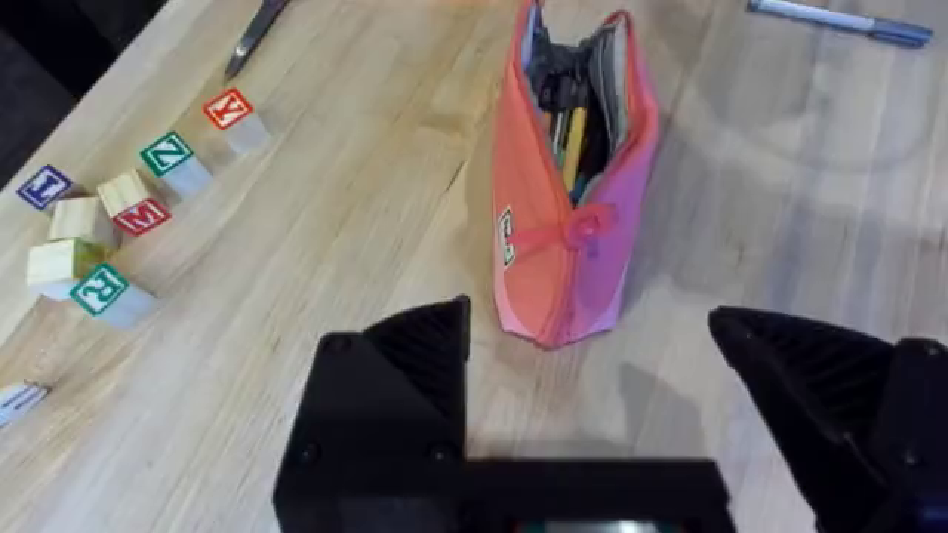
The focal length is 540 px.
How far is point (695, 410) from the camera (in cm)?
33.7
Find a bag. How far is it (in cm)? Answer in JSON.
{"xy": [565, 230], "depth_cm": 28.2}
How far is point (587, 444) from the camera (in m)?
0.331
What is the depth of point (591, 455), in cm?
32.9
